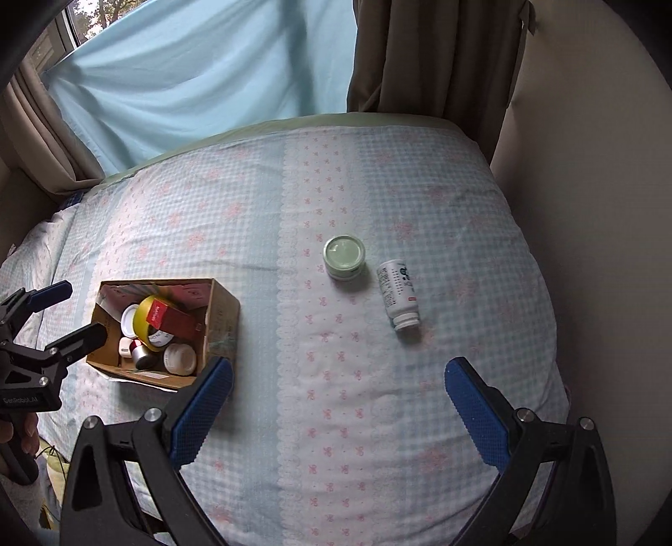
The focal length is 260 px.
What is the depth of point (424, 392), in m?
0.35
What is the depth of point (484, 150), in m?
0.66
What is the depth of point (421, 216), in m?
0.47
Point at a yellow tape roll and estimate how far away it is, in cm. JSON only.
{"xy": [143, 321], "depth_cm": 33.6}
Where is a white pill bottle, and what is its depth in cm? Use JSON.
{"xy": [397, 292], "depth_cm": 37.5}
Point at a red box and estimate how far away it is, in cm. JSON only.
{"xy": [172, 321], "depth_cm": 34.2}
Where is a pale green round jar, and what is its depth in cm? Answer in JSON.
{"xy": [345, 256], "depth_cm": 41.1}
